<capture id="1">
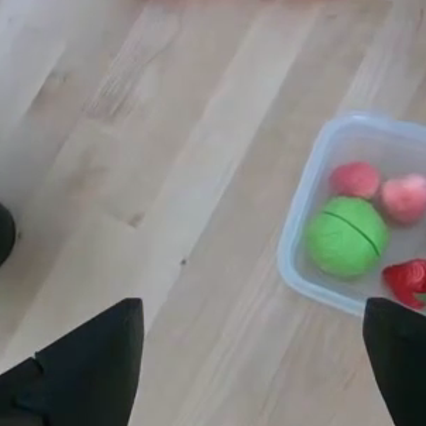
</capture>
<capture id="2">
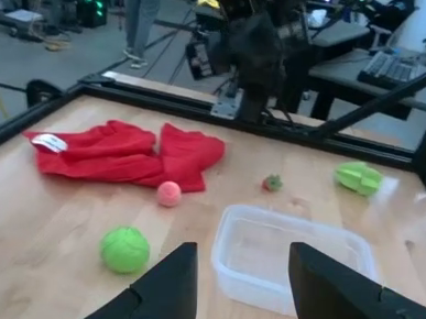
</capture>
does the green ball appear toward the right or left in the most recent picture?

Left

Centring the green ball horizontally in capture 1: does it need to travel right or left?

Left

